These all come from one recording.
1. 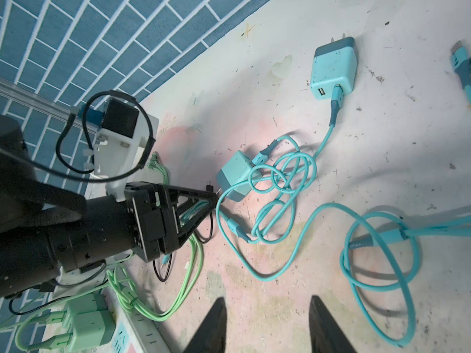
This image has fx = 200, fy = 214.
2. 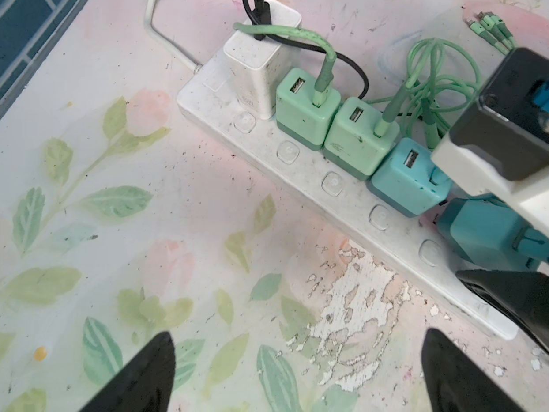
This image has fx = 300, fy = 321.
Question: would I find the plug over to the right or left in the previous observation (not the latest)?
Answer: right

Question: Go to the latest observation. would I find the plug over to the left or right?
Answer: right

